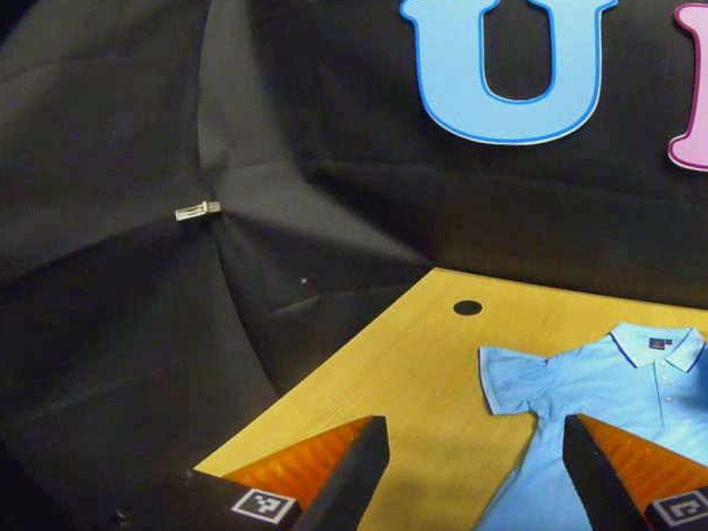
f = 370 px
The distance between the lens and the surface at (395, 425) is 39.9 centimeters.
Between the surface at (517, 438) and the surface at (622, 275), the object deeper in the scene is the surface at (622, 275).
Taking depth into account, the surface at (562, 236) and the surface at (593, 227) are 5.9 centimeters apart.
